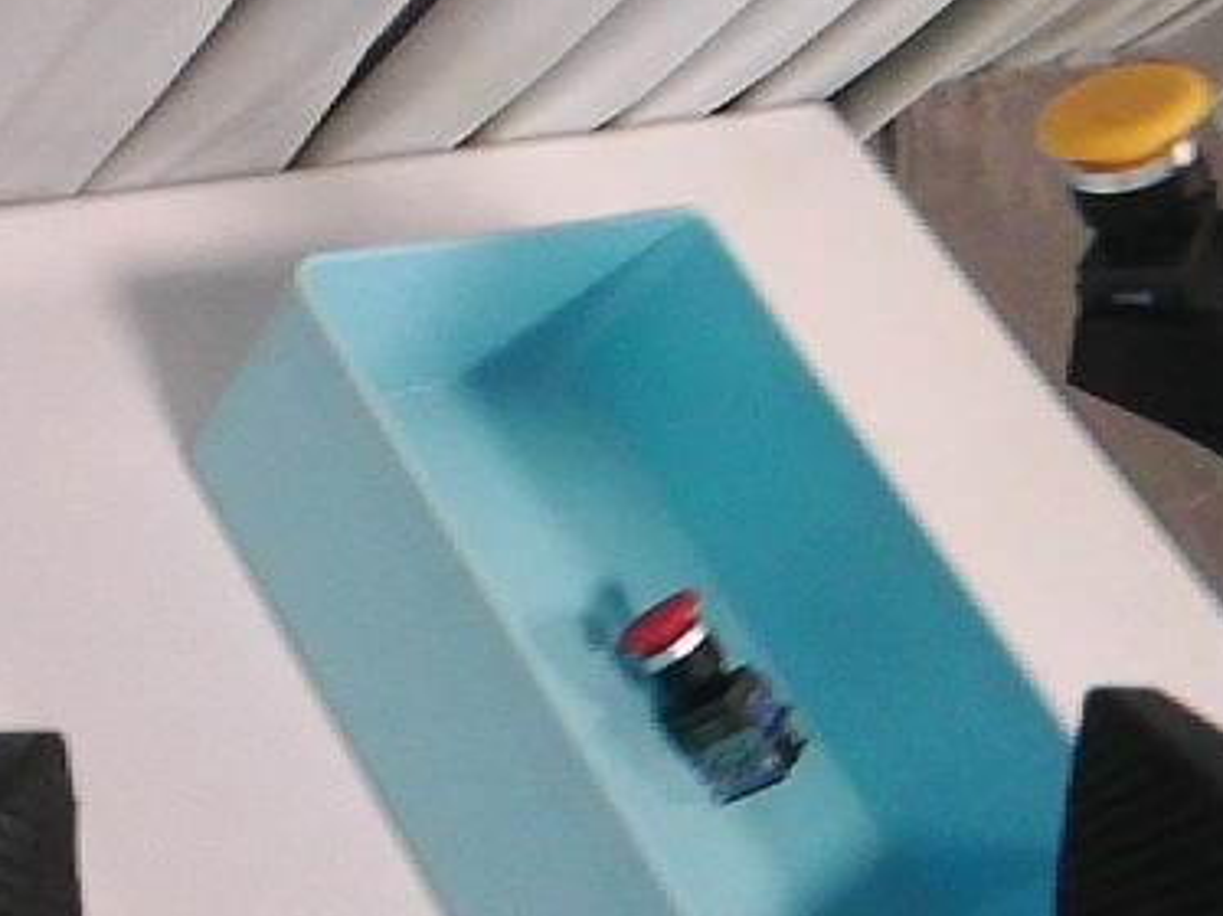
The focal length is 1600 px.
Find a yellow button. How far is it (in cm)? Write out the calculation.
Location: (1119, 119)
Opposite edges: (1041, 116), (1205, 116)
Size in pixels = 1205 − 1041 = 164 px
True size ≈ 3.8 cm
Depth = focal length × true size / size in pixels = 1600 × 3.8 / 164 = 37.1 cm
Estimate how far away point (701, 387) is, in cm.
69.8
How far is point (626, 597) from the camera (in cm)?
65.7
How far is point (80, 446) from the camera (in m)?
0.539
